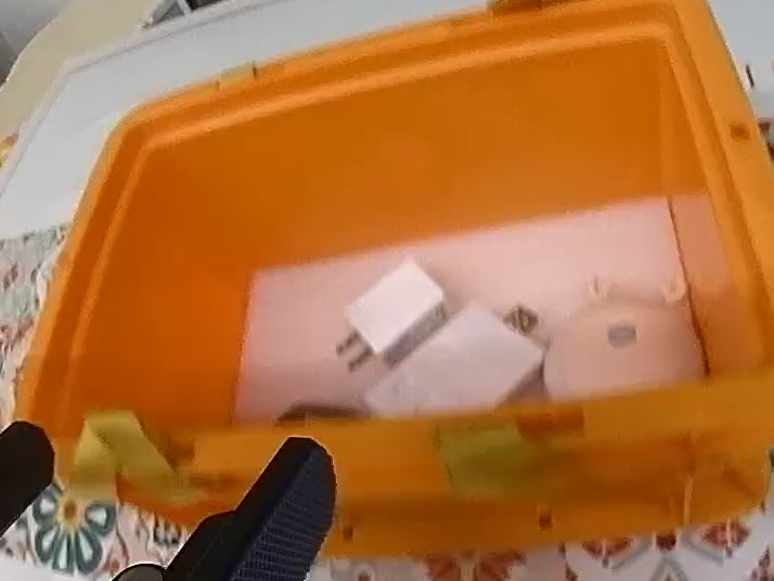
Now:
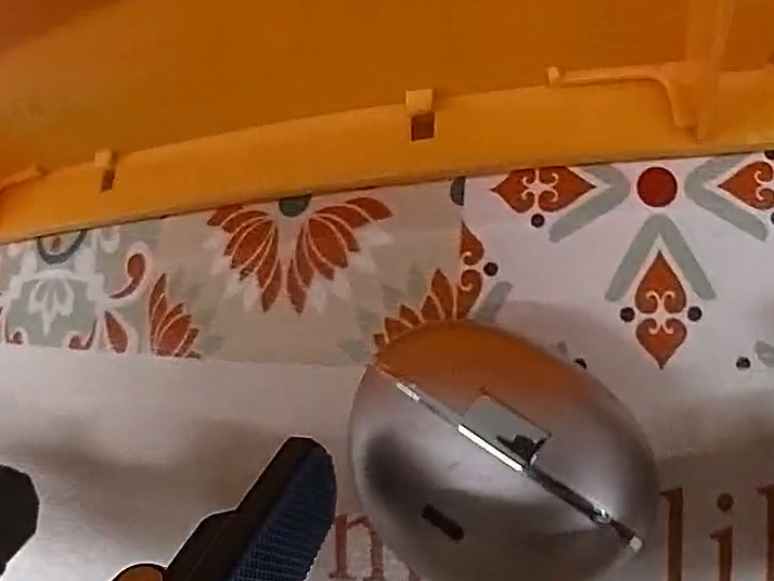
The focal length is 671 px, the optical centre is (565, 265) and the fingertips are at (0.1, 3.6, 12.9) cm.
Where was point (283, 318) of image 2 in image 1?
out of view
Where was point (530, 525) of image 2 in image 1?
out of view
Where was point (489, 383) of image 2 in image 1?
out of view
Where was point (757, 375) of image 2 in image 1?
out of view
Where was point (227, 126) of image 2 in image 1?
[431, 513]
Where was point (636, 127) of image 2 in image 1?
[654, 516]
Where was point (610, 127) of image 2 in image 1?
[641, 517]
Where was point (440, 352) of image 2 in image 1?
out of view
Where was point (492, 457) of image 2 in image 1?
out of view
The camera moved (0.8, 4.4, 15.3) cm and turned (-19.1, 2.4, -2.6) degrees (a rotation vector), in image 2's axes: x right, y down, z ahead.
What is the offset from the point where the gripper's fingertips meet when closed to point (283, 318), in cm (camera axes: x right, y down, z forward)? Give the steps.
In image 1: out of view, so can't triangulate
Depth: about 15.5 cm
Right of the camera: about -7.0 cm
Down from the camera: about 1.3 cm
From the fingertips = (right, down, depth) - fingertips = (-7.0, 1.3, 15.5) - (0.1, 3.6, 12.9) = (-7.1, -2.3, 2.6) cm
Is that point where the fingertips would close? no
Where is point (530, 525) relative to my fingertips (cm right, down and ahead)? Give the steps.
In image 1: out of view, so can't triangulate
Depth: about 11.0 cm
Right of the camera: about -0.6 cm
Down from the camera: about 4.5 cm
From the fingertips = (right, down, depth) - fingertips = (-0.6, 4.5, 11.0) - (0.1, 3.6, 12.9) = (-0.7, 0.9, -1.9) cm
Is that point where the fingertips would close? yes
